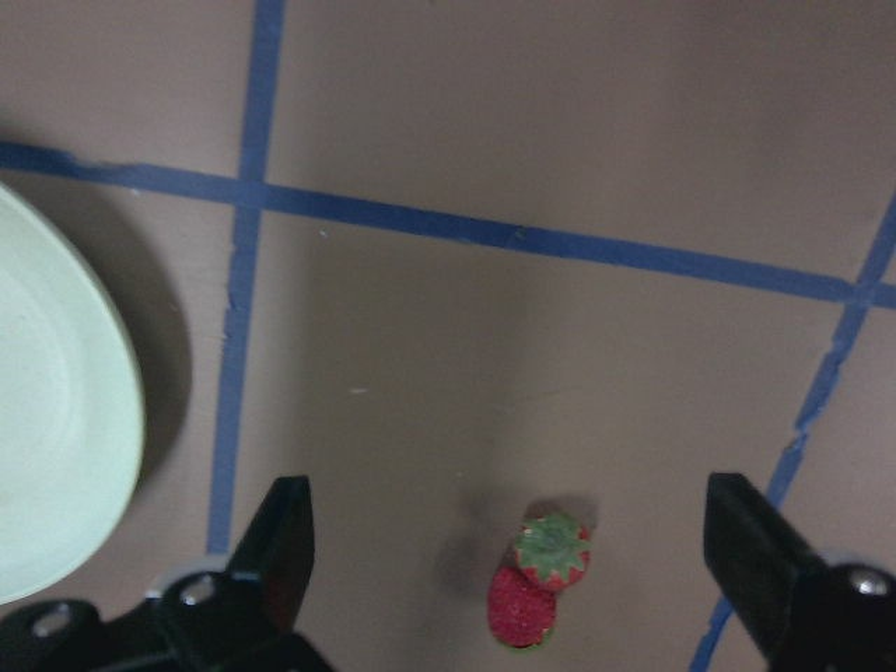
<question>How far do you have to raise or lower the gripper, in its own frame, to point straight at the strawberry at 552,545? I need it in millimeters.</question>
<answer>It's 69 millimeters down.</answer>
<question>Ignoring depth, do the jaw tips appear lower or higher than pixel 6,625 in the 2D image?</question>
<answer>The jaw tips are higher in the 2D image.</answer>
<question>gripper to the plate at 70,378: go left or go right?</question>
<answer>Confirmed: left.</answer>
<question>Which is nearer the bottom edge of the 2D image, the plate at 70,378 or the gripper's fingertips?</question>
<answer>The gripper's fingertips are nearer the bottom of the 2D image than the plate at 70,378.</answer>
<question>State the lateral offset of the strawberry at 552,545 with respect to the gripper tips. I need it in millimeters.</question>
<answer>Estimate: 24 millimeters right.</answer>
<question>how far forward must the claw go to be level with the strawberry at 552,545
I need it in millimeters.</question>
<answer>Around 98 millimeters to go.</answer>
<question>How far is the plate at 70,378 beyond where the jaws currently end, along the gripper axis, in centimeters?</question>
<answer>9.2 centimeters ahead.</answer>
